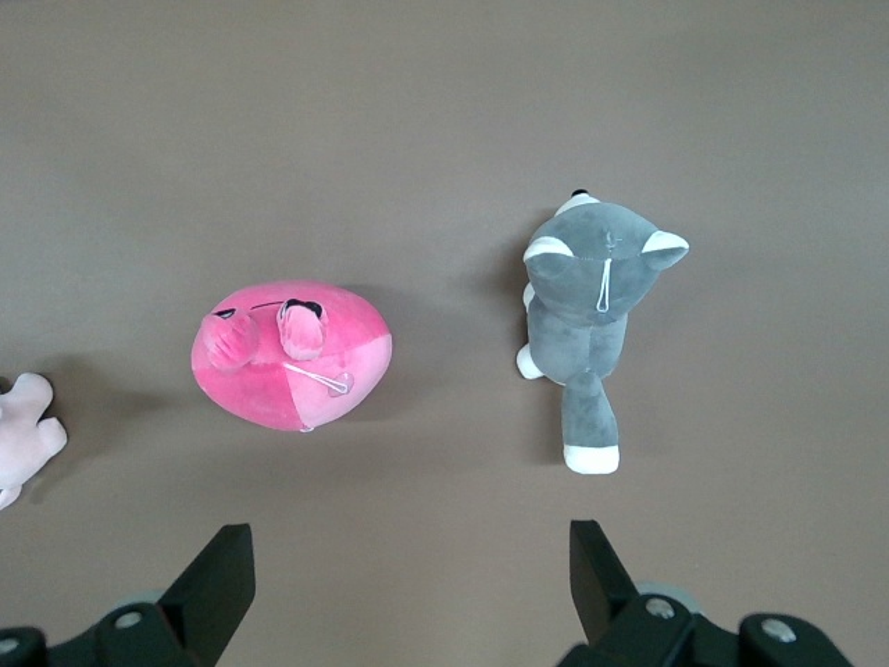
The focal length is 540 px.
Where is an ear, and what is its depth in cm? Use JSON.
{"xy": [664, 249], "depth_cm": 45.0}
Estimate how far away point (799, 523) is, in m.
0.637
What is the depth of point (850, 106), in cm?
60.4
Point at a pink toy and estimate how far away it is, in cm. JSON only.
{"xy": [292, 353], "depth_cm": 43.2}
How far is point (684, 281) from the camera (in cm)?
61.4
